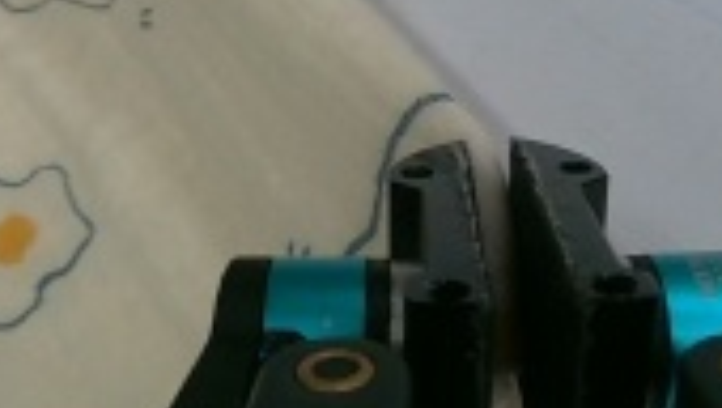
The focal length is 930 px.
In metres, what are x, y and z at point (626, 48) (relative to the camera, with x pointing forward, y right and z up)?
(0.150, 0.044, 0.026)

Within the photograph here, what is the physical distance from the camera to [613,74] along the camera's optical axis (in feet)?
0.488

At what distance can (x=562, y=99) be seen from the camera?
149 mm

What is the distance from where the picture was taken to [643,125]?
144 mm

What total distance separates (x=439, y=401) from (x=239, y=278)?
0.071 ft

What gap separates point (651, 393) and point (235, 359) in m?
0.036

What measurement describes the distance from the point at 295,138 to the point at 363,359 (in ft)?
0.218

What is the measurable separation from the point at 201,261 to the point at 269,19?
0.037 m

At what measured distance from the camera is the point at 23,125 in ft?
0.555

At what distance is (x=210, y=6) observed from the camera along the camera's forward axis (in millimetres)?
145

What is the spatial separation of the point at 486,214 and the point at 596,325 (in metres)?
0.030

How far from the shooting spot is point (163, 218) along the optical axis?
14.8cm

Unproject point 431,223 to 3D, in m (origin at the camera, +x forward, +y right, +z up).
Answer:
(0.088, 0.007, -0.002)

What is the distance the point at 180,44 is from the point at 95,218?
0.032 m

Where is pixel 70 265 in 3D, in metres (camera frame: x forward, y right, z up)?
(0.151, -0.047, -0.010)

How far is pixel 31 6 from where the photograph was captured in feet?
0.588

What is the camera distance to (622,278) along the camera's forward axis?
7.8 cm

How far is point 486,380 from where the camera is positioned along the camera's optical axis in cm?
7.8
